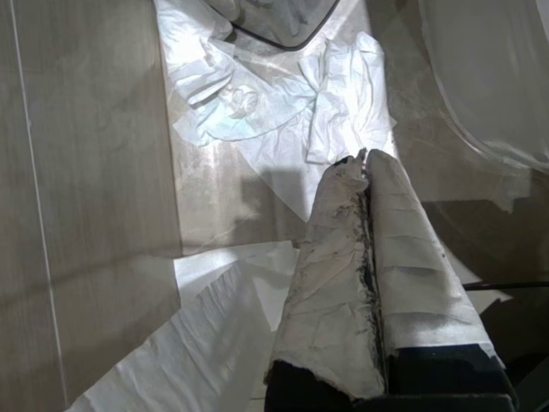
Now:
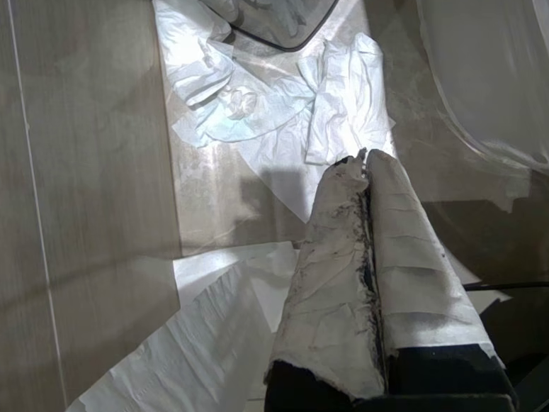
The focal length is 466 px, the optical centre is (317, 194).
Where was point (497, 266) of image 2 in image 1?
[498, 266]
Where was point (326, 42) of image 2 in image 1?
[328, 41]
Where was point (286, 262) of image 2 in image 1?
[286, 262]
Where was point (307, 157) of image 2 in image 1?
[308, 156]
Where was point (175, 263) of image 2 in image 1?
[176, 262]
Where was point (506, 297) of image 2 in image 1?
[507, 297]
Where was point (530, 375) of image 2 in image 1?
[531, 375]
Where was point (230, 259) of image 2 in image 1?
[230, 258]
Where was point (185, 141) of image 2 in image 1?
[186, 140]
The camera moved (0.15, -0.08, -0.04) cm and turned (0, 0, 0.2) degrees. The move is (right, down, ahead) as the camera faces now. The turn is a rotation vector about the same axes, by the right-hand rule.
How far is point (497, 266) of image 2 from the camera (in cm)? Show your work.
Match in image 1: (498, 266)
Lens distortion: small
With the camera's turn undone = (498, 266) rotated by (0, 0, -0.2) degrees = (498, 265)
Parallax in x = 498 - 497 = 1 px, too small to triangulate
Depth by eye ≈ 58.4 cm
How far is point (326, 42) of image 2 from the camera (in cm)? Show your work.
Match in image 1: (328, 41)
Lens distortion: small
With the camera's turn undone = (328, 41) rotated by (0, 0, -0.2) degrees = (327, 41)
Parallax in x = 327 - 326 = 1 px, too small to triangulate
Depth by eye ≈ 57.9 cm
